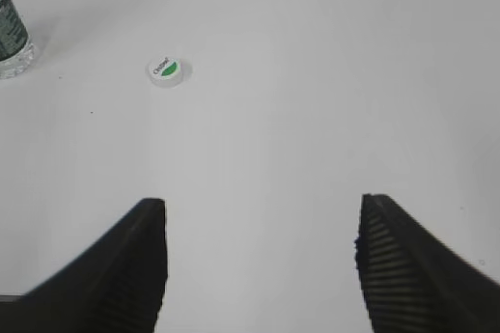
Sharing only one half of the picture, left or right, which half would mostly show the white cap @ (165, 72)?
left
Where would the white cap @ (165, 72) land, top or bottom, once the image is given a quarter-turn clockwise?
top
